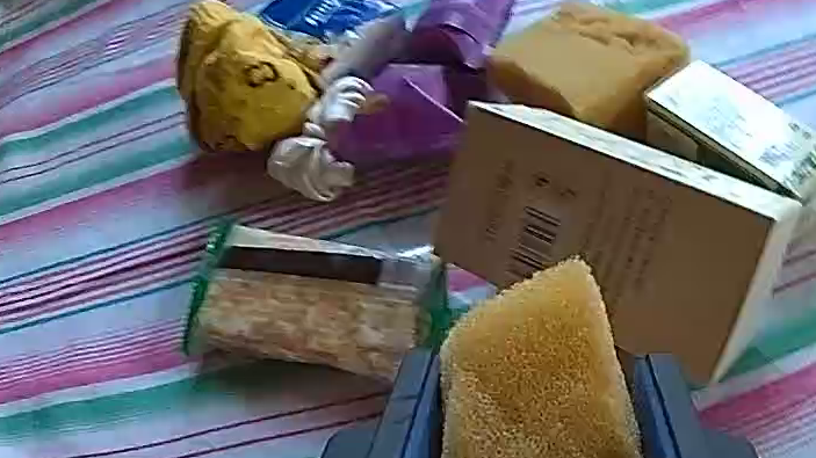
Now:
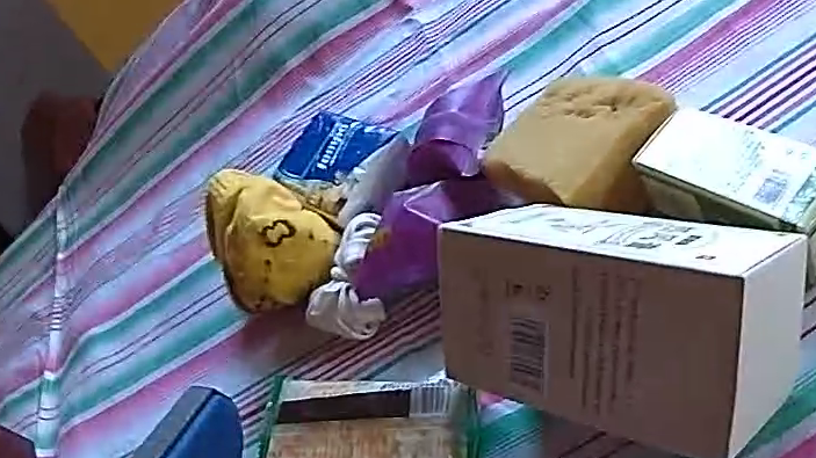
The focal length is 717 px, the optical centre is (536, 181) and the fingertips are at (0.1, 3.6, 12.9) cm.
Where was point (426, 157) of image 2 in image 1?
[431, 39]
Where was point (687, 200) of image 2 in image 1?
[688, 144]
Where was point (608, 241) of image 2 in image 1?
[640, 159]
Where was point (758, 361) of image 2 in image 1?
[756, 299]
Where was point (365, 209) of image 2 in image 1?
[350, 73]
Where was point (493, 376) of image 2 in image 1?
[490, 261]
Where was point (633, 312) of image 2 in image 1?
[657, 229]
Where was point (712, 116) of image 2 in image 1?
[723, 76]
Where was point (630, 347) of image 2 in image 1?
[645, 261]
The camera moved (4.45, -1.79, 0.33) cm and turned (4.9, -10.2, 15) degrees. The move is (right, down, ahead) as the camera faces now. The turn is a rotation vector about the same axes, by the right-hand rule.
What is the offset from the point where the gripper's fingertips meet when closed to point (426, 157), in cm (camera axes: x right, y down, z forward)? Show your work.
Match in image 1: (431, 39)
Lens distortion: small
Without the rotation = (431, 39) rotated by (-4.9, 10.2, -15) degrees = (534, 117)
Shift in x = 534 - 426 = 108 px
Pixels from centre = 534 - 536 = -2 px
Depth = (focal length × move right - pixels from centre × move ahead) / shift = (717 × 4.45 - (-2) × 0.33) / 108 = (3190.65 - (-0.66)) / 108 = 3191.31 / 108 = 29.5 cm
Right of the camera = (x - centre x) × depth / focal length = (426 - 536) × 29.5 / 717 = -4.5 cm
Down from the camera = (y - centre y) × depth / focal length = (157 - 181) × 29.5 / 717 = -1.0 cm
From the fingertips = (right, down, depth) - fingertips = (-4.5, -1.0, 29.5) - (0.1, 3.6, 12.9) = (-4.6, -4.6, 16.6) cm
Between the fingers? no
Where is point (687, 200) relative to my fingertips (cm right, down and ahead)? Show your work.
Match in image 1: (688, 144)
Lens distortion: small
Without the rotation = (688, 144) rotated by (-4.9, 10.2, -15) degrees = (818, 147)
Shift in x = 818 - 687 = 131 px
Pixels from centre = 818 - 536 = 282 px
Depth = (focal length × move right - pixels from centre × move ahead) / shift = (717 × 4.45 - 282 × 0.33) / 131 = (3190.65 - 93.06) / 131 = 3097.59 / 131 = 23.6 cm
Right of the camera = (x - centre x) × depth / focal length = (687 - 536) × 23.6 / 717 = 5.0 cm
Down from the camera = (y - centre y) × depth / focal length = (200 - 181) × 23.6 / 717 = 0.6 cm
From the fingertips = (right, down, depth) - fingertips = (5.0, 0.6, 23.6) - (0.1, 3.6, 12.9) = (4.9, -3.0, 10.7) cm
Between the fingers? no
